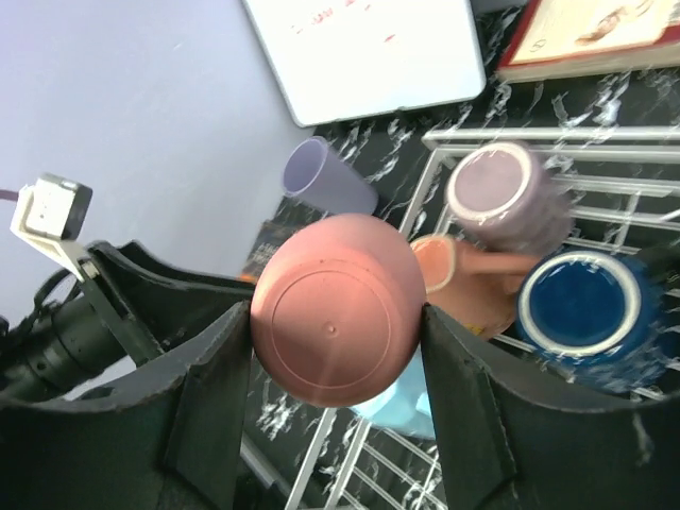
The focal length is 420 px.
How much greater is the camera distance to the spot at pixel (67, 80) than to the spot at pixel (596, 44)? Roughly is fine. Approx. 14 cm.
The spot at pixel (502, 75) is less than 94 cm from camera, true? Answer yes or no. Yes.
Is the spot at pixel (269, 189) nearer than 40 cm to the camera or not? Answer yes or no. No.
